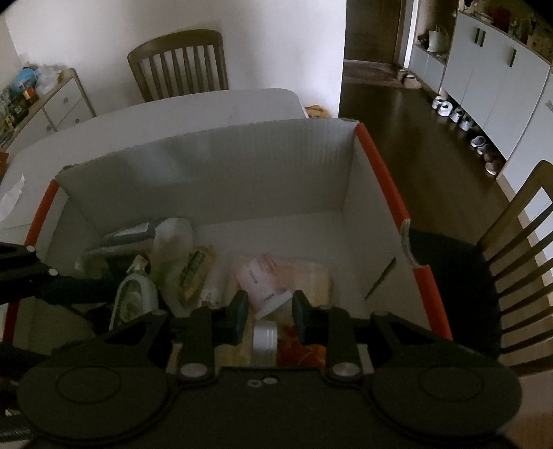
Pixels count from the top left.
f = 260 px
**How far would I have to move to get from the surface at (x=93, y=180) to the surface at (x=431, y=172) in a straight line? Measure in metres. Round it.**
1.63

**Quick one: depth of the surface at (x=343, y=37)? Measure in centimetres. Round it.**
83

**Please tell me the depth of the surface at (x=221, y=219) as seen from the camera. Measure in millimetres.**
255

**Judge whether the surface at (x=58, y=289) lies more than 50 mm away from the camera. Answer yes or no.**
Yes

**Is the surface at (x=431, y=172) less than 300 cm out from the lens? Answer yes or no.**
Yes

